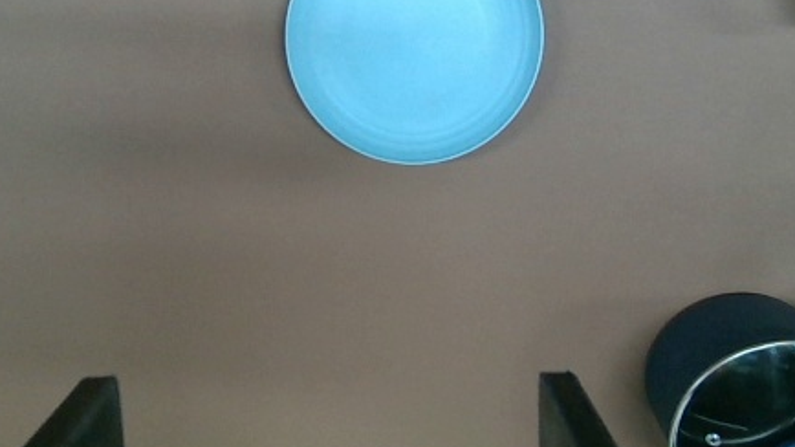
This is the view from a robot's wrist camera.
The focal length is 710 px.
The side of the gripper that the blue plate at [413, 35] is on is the right.
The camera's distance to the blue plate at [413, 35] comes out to 22 inches.
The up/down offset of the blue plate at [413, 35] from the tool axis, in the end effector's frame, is 3 inches up.
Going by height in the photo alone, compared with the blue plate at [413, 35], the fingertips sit lower.
